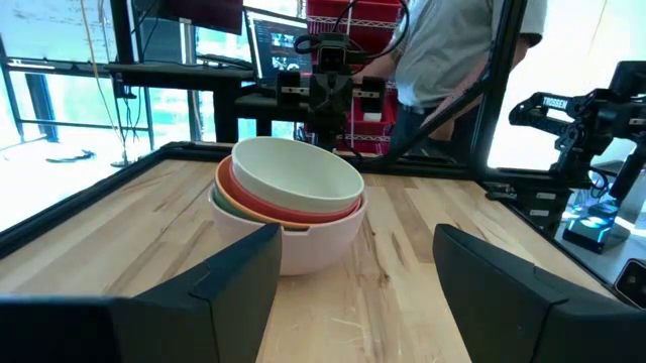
lateral correction for the white bowl at (288,171): Left
the white bowl at (288,171) camera depth: 410 mm
